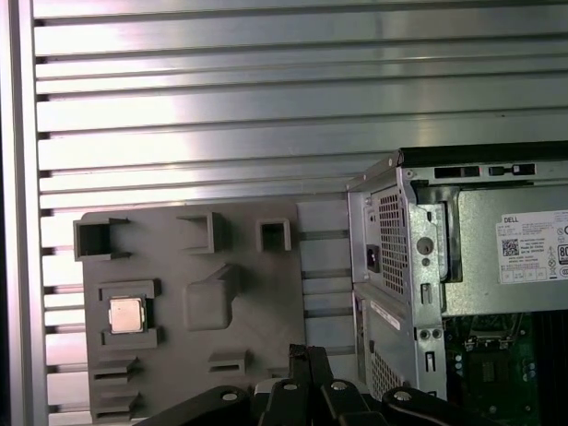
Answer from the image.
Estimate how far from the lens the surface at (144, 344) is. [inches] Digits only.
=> 13.8
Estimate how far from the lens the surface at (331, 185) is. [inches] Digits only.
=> 15.0
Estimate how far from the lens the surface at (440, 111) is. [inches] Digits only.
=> 15.2
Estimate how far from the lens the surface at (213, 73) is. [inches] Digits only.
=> 15.1
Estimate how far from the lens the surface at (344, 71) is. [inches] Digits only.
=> 15.2
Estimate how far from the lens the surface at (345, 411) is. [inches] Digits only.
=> 3.7
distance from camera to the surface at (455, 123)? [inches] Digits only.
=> 15.2
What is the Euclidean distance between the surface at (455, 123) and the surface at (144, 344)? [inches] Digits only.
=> 15.4
